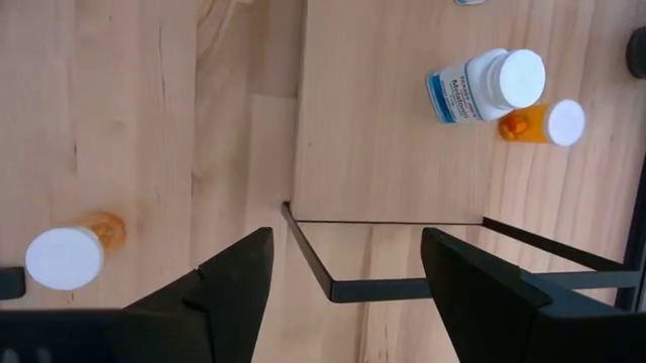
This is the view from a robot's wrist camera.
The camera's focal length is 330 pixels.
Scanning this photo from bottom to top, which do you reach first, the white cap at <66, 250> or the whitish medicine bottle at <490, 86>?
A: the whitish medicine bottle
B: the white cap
B: the white cap
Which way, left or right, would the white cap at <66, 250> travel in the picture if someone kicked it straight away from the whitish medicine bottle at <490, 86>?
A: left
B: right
A: left
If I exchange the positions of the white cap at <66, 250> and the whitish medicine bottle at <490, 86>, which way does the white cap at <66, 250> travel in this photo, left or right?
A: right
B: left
A: right
